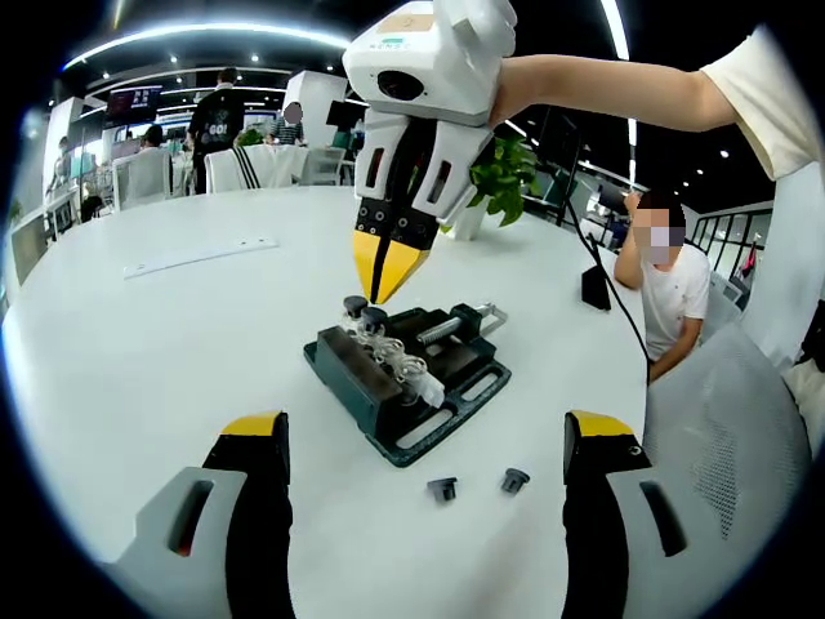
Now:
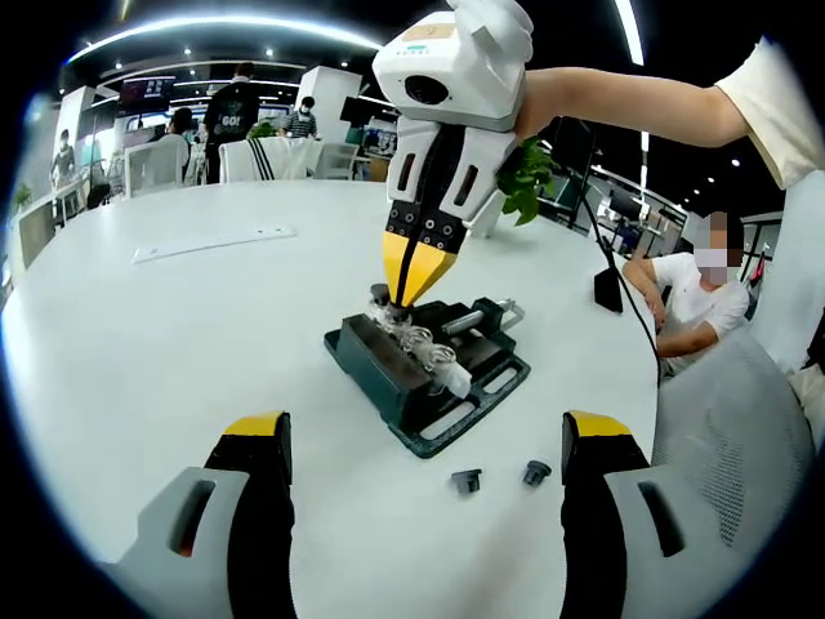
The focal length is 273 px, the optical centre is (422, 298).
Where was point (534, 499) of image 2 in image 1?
[513, 506]
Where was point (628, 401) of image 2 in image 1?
[615, 402]
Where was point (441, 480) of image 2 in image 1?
[418, 489]
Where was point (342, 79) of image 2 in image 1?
[328, 83]
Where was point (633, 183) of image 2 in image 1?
[622, 178]
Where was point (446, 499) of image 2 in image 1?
[424, 507]
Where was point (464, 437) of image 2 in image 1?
[441, 446]
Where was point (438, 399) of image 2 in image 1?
[414, 408]
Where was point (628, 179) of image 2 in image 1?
[617, 174]
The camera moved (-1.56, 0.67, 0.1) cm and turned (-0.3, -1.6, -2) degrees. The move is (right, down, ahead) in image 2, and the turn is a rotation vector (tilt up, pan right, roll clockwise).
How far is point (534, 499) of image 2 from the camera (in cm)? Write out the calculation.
In image 1: (513, 506)
Lens distortion: too large to triangulate
Depth ≈ 13.9 cm
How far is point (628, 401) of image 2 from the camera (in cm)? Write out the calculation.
In image 1: (615, 402)
Lens distortion: too large to triangulate
Depth ≈ 24.4 cm
